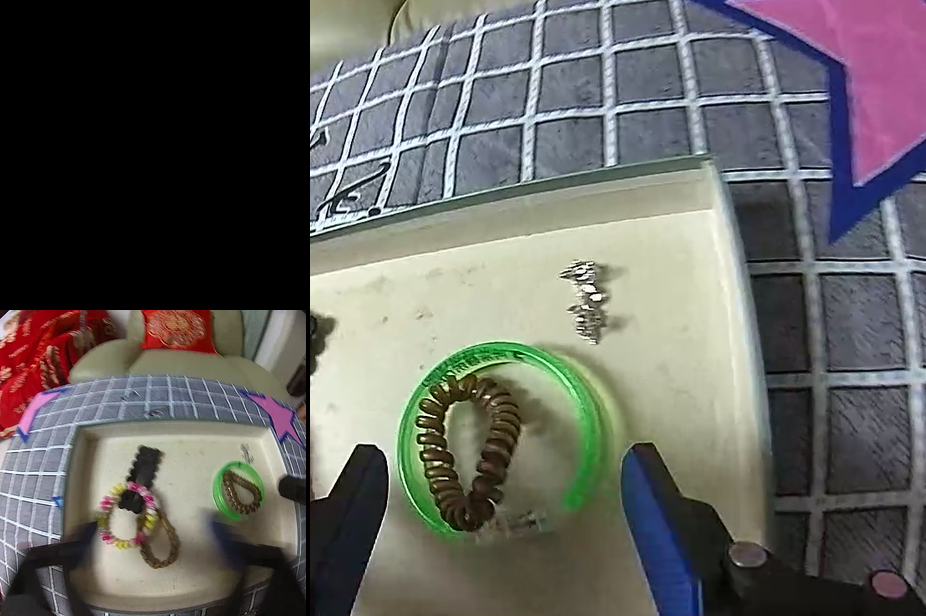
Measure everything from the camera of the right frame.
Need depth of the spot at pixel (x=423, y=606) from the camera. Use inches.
6.6 inches
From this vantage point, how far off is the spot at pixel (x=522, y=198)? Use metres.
0.190 metres
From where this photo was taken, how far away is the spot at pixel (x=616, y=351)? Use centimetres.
19.2 centimetres
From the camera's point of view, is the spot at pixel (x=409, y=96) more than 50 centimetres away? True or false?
false
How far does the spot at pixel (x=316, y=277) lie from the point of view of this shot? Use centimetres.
23.2 centimetres
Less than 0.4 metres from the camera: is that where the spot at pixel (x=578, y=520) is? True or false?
true
